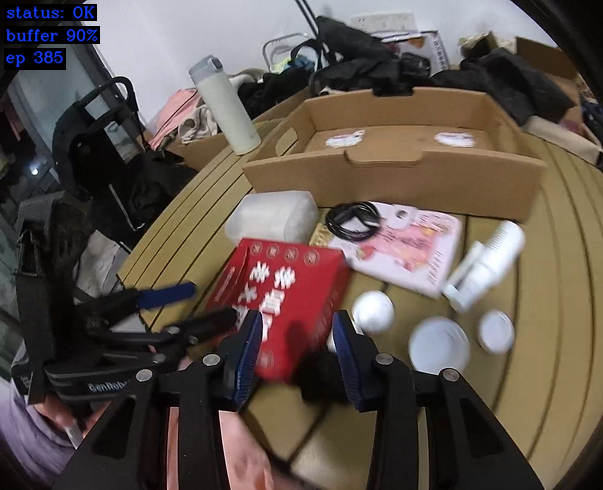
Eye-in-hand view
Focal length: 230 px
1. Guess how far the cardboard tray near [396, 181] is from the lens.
~7.3 inches.
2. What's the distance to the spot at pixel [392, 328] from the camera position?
~6.0 inches.
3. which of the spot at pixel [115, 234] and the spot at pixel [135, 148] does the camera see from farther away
The spot at pixel [135, 148].
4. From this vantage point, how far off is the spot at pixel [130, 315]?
~5.9 inches.
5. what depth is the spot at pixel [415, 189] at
~7.2 inches.
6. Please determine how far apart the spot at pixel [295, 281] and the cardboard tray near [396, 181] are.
~4.9 inches.
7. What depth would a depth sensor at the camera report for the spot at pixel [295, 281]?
~6.7 inches.
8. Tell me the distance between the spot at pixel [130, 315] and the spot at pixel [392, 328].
~8.1 inches.
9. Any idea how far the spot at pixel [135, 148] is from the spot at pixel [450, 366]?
~66.8 inches.
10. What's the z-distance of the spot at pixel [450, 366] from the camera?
~4.3 inches.
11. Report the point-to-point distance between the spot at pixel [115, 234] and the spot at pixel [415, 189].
~39.3 inches.
